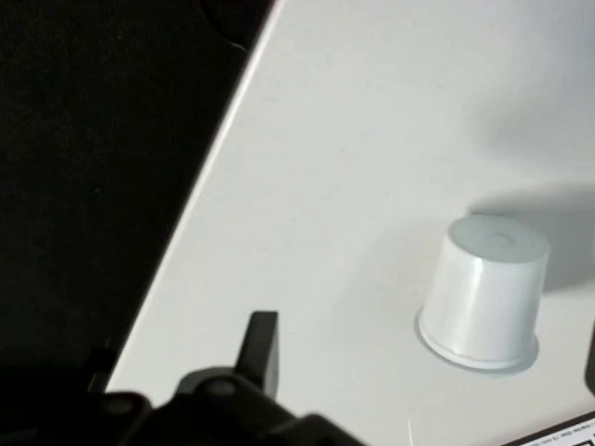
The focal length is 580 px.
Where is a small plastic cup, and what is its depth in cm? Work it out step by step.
Pixel: (483, 308)
Endpoints: (473, 369), (493, 215)
Size in pixels = sqrt((493 - 473)^2 + (369 - 215)^2) = 155 px
Real size ≈ 6.0 cm
Distance = focal length * real size / size in pixels = 580 * 6.0 / 155 = 22.5 cm
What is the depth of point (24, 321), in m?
1.566
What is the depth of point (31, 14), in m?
1.012
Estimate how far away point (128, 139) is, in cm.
117.9
